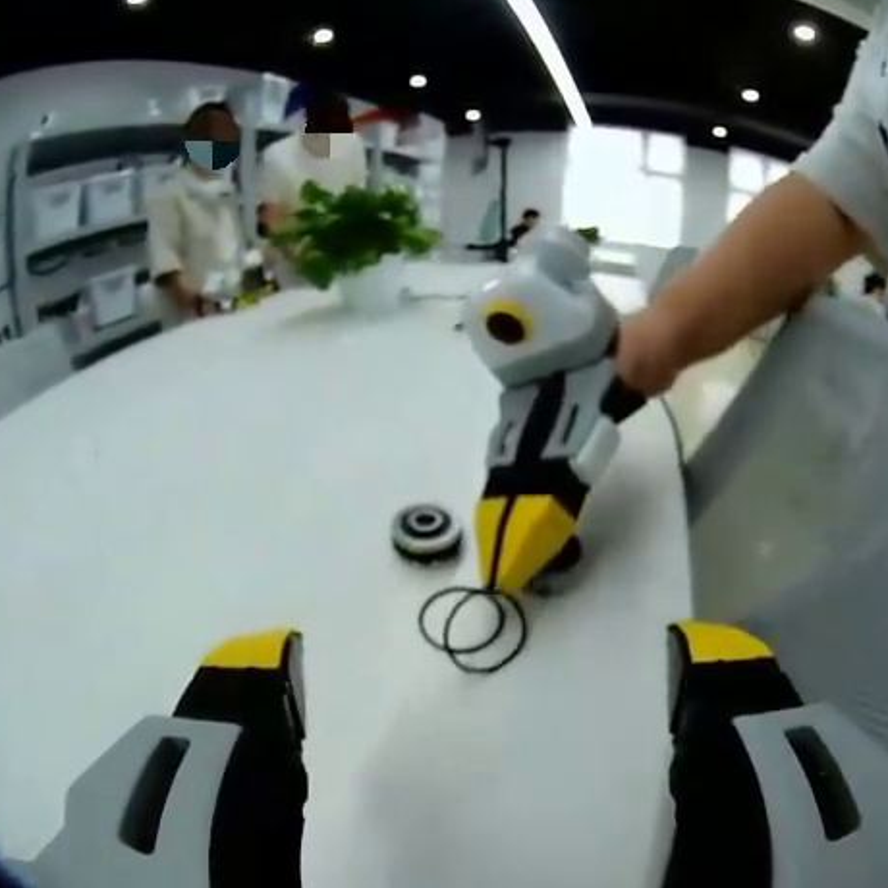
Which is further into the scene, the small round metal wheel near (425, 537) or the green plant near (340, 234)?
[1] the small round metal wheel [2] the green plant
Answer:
2
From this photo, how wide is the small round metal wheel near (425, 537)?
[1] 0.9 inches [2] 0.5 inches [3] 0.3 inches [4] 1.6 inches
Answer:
4
